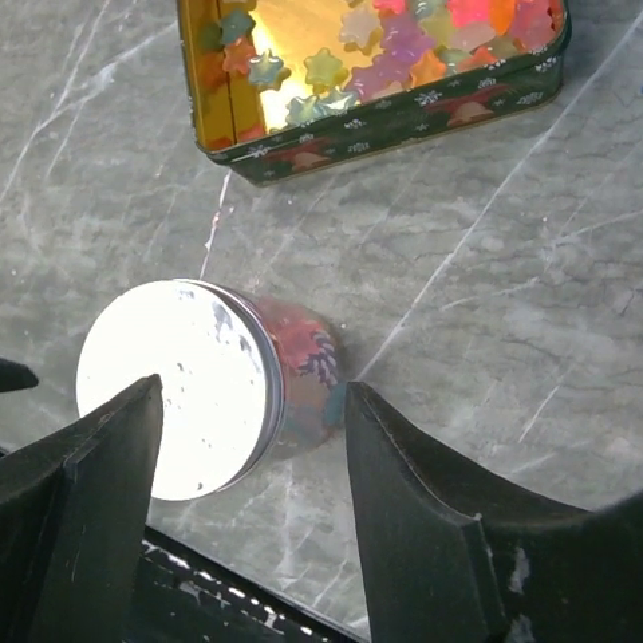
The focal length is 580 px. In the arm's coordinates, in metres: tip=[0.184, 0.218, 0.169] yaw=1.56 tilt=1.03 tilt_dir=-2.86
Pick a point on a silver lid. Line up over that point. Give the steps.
Silver lid: at (169, 334)
Spot straight below the gripper: (400, 381)
Offset right in the picture ≈ -0.062 m
Offset up in the picture ≈ 0.019 m
Picture right, in the arm's axes = (cos(yaw), sin(yaw)) = (cos(1.56), sin(1.56)) = (0.011, 1.000)
Picture up, in the arm's axes = (-sin(yaw), cos(yaw)) = (-1.000, 0.011)
Move = offset right * picture right + offset up * picture up = -0.062 * (0.011, 1.000) + 0.019 * (-1.000, 0.011) = (-0.020, -0.062) m
Goal = tip + move = (0.184, 0.218) + (-0.020, -0.062) = (0.164, 0.156) m
Length of the move = sqrt((-0.020)^2 + (-0.062)^2) = 0.065 m
Lined up already (within 0.02 m)? 0.065 >= 0.02, so no
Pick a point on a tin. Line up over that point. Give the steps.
Tin: at (236, 348)
Spot straight below the gripper: (400, 381)
Offset right in the picture ≈ -0.034 m
Offset up in the picture ≈ 0.014 m
Picture right, in the arm's axes = (cos(yaw), sin(yaw)) = (cos(1.56), sin(1.56)) = (0.011, 1.000)
Picture up, in the arm's axes = (-sin(yaw), cos(yaw)) = (-1.000, 0.011)
Move = offset right * picture right + offset up * picture up = -0.034 * (0.011, 1.000) + 0.014 * (-1.000, 0.011) = (-0.014, -0.034) m
Goal = tip + move = (0.184, 0.218) + (-0.014, -0.034) = (0.170, 0.184) m
Length of the move = sqrt((-0.014)^2 + (-0.034)^2) = 0.037 m
Lined up already (within 0.02 m)? 0.037 >= 0.02, so no
